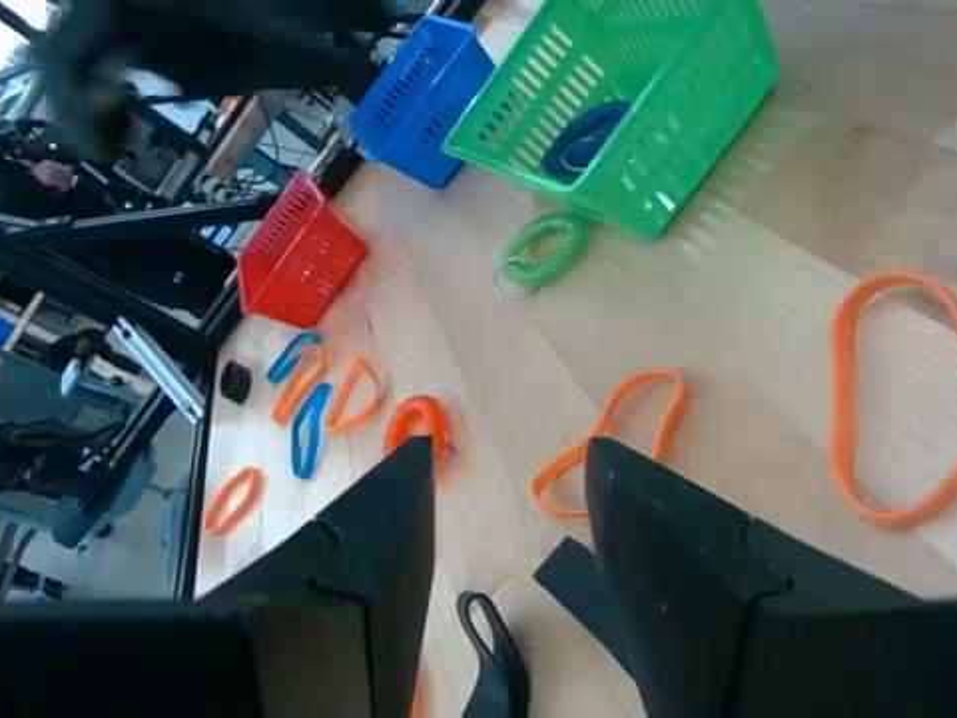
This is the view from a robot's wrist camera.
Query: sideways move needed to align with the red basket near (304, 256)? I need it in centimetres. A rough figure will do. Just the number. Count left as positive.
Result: +14
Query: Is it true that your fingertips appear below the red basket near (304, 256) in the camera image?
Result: yep
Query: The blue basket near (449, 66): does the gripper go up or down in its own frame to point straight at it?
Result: up
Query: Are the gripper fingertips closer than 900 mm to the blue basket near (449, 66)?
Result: yep
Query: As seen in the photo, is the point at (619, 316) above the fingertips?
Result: yep
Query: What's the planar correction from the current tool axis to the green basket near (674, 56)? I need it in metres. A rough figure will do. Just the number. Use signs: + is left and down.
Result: -0.07, -0.08
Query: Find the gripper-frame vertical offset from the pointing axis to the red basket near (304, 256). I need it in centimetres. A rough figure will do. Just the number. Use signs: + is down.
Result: +5
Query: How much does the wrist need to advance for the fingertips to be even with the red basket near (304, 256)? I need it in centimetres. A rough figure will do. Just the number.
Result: 42
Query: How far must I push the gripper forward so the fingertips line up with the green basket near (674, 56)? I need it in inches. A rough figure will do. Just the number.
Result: 6
